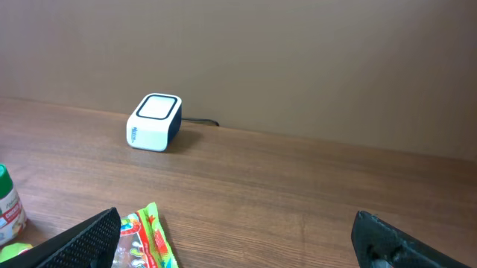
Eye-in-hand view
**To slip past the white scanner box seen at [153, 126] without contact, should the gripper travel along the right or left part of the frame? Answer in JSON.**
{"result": "right"}

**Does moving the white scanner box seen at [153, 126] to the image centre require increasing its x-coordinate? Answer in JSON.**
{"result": "yes"}

